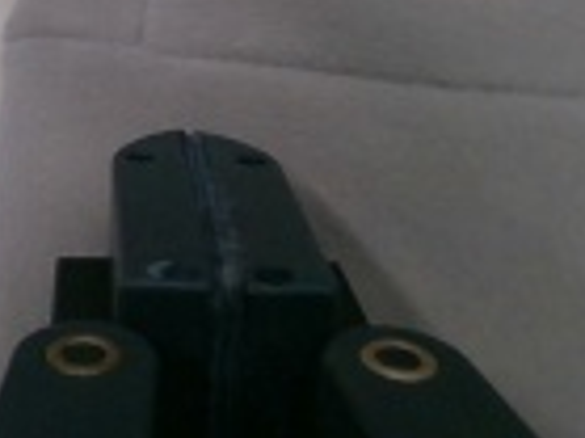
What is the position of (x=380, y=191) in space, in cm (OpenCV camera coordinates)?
(0.9, -0.3, 10.6)

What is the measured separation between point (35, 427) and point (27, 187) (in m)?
0.048

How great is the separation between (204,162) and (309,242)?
17 mm

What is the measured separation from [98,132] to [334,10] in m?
0.032

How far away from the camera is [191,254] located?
0.079 m

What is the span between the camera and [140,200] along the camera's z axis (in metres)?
0.086

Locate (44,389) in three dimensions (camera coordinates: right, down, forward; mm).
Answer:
(-18, 12, 65)

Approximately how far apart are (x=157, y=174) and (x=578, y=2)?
0.228 feet

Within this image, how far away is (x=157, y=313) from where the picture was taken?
2.94 inches

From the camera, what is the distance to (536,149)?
10.6 centimetres

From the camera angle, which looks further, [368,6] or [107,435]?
[368,6]

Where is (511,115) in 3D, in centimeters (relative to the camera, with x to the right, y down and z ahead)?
(2.3, -1.2, 10.8)

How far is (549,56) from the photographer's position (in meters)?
0.110

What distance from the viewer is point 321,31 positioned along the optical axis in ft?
0.363

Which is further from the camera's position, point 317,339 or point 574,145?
point 574,145

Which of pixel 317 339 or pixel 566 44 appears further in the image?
pixel 566 44

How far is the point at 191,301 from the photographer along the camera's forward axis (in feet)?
0.246

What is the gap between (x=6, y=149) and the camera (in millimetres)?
108

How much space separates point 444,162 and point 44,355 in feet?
0.177

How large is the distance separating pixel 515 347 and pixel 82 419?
0.177 feet

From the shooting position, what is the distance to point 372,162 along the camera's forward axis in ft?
0.351
